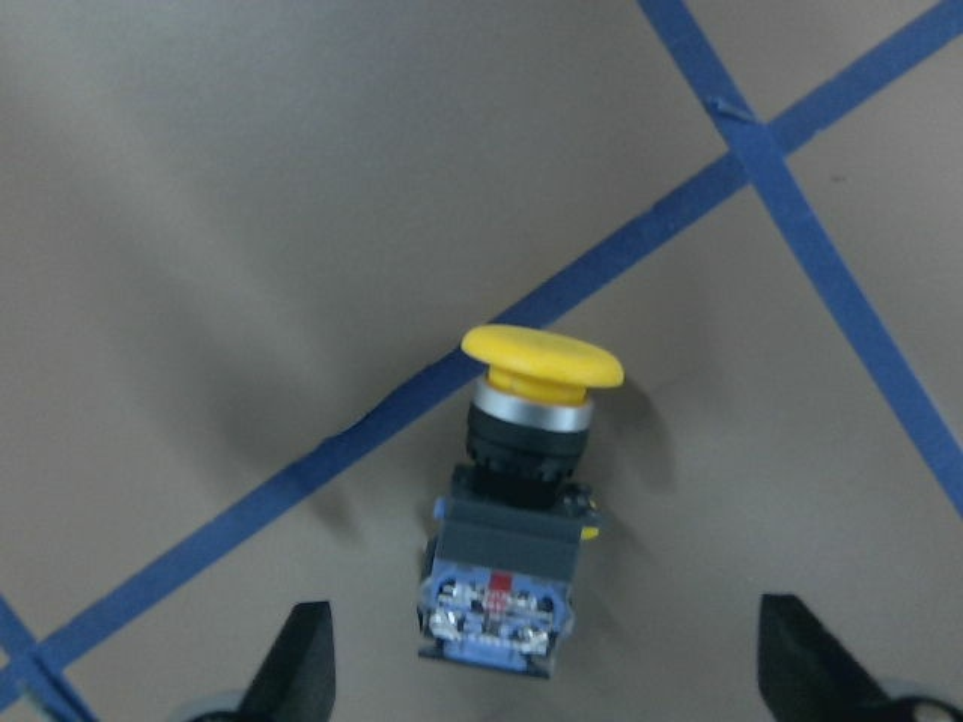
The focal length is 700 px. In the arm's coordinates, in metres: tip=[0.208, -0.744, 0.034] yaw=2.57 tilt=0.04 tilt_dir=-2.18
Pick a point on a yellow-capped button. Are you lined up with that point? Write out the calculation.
Yellow-capped button: pixel (543, 367)
Spot straight below the gripper: (537, 601)
Error right in the picture ≈ 0.001 m
Error up in the picture ≈ 0.057 m
Picture right, in the arm's axes = (cos(yaw), sin(yaw)) = (cos(2.57), sin(2.57)) = (-0.841, 0.541)
Picture up, in the arm's axes = (-sin(yaw), cos(yaw)) = (-0.541, -0.841)
Move = error right · picture right + error up · picture up = 0.001 · (-0.841, 0.541) + 0.057 · (-0.541, -0.841) = (-0.032, -0.047) m
Target = tip + move = (0.208, -0.744) + (-0.032, -0.047) = (0.176, -0.791) m
Distance to move = √((-0.032)² + (-0.047)²) = 0.057 m
Lined up (within 0.02 m)? 0.057 ≥ 0.02, so no
